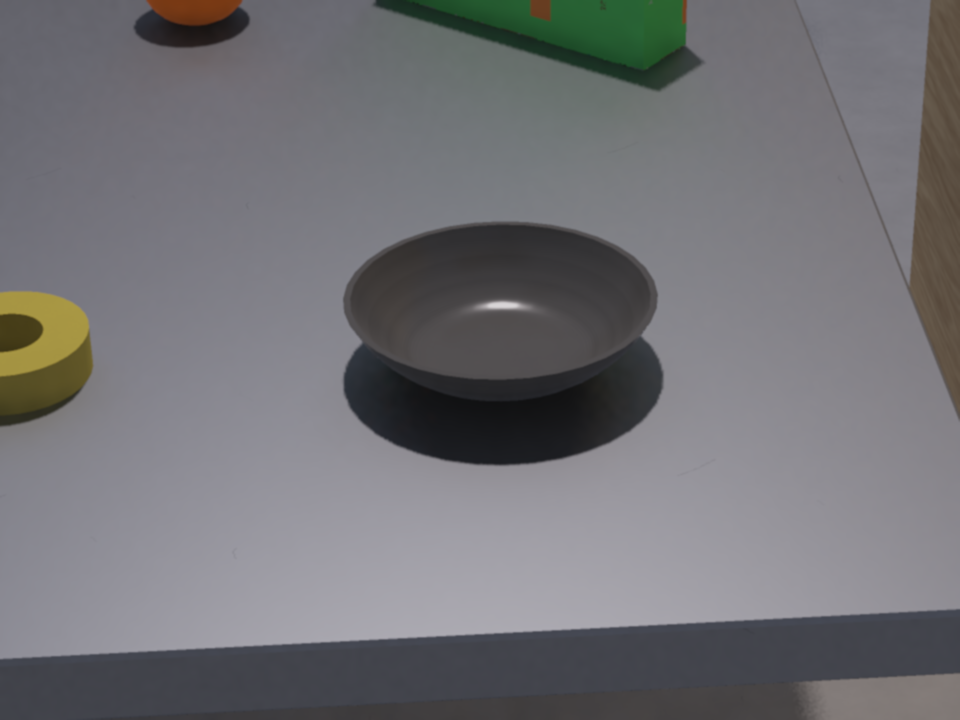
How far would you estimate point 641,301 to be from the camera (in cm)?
111.3

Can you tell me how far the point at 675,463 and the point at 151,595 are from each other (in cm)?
21.7

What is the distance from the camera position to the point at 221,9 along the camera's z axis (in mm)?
1406

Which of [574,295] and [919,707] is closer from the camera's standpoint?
[574,295]

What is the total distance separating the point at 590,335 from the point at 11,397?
0.245 meters

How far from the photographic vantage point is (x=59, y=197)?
1259mm

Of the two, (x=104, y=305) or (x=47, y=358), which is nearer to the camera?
(x=47, y=358)

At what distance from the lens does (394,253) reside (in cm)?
114.5

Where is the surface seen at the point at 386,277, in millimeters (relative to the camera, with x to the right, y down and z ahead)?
(-40, -36, 1140)

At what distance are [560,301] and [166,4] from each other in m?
0.361

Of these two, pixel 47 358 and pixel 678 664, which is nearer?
pixel 678 664

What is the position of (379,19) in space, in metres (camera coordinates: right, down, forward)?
(-0.054, -0.184, 1.427)

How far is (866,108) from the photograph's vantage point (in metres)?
2.948

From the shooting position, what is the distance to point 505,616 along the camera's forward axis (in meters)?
0.970

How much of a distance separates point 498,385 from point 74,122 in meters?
0.368

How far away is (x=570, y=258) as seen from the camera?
3.785ft

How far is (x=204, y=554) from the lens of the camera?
100.7 cm
